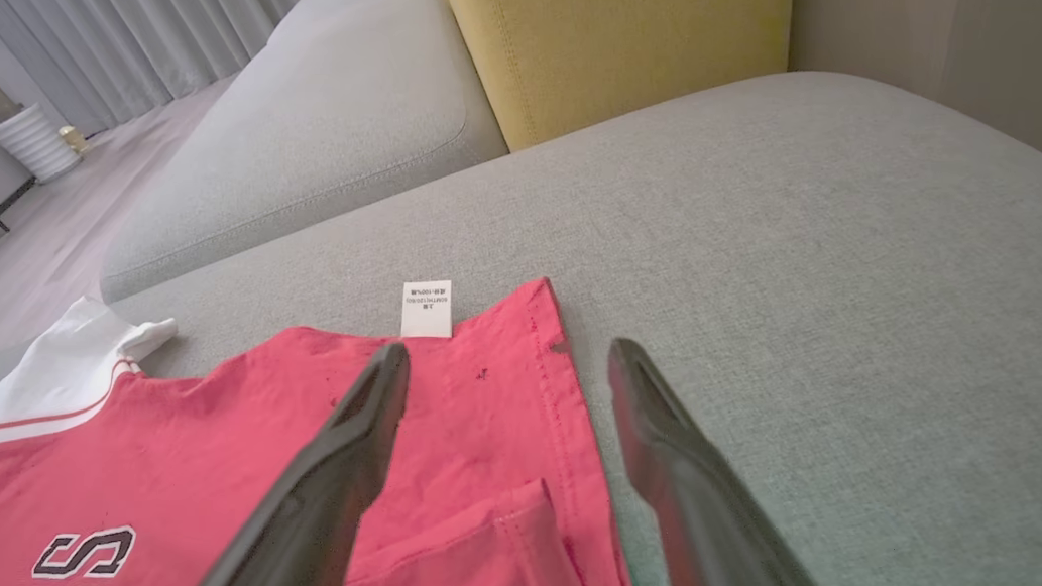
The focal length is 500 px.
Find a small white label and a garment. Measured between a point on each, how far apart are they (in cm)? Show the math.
Small white label: at (427, 296), depth ≈ 26.5 cm
Garment: at (69, 536), depth ≈ 24.1 cm
Offset in the image plane ≈ 21.5 cm
Depth offset = 26.5 − 24.1 = 2.4 cm
Total distance = √(offset in the image plane² + depth offset²) = √(21.5² + 2.4²) = 21.6 cm
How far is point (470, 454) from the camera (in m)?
0.207
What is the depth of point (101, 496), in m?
0.251
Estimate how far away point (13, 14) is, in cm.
285.8
